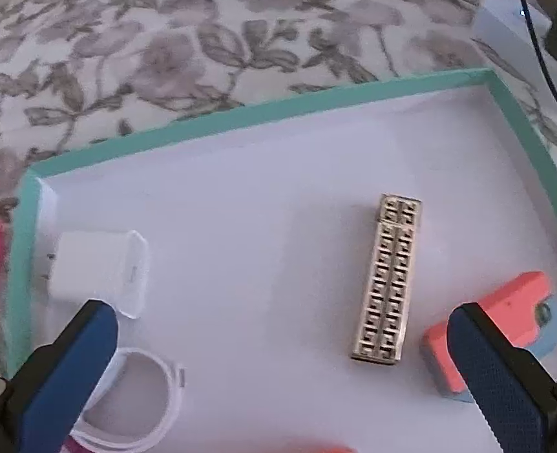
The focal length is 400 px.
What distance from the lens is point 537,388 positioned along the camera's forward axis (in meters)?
0.07

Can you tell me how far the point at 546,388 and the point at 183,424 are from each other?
152 millimetres

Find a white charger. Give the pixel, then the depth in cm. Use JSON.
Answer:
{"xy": [94, 264], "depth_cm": 17.4}

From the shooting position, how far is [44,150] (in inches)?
9.57

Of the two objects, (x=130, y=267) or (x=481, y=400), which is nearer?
(x=481, y=400)

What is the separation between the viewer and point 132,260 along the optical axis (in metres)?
0.18

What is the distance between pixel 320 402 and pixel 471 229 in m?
0.12

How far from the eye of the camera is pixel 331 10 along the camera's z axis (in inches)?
10.79

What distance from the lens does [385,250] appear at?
176 mm

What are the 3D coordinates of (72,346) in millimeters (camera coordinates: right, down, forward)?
(-48, 29, 82)

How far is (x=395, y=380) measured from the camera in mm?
166

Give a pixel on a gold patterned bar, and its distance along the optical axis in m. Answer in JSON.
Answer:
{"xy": [388, 287], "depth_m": 0.169}

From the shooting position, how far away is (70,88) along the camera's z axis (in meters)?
0.26

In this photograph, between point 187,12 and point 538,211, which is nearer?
point 538,211

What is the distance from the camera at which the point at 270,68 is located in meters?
0.25

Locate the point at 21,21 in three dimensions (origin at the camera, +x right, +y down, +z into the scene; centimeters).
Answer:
(-29.0, -22.1, 33.1)

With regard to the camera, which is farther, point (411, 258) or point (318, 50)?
point (318, 50)

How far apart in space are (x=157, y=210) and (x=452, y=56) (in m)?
0.22

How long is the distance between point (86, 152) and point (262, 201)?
10.4 centimetres

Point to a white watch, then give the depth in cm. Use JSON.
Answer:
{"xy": [129, 408], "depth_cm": 17.0}
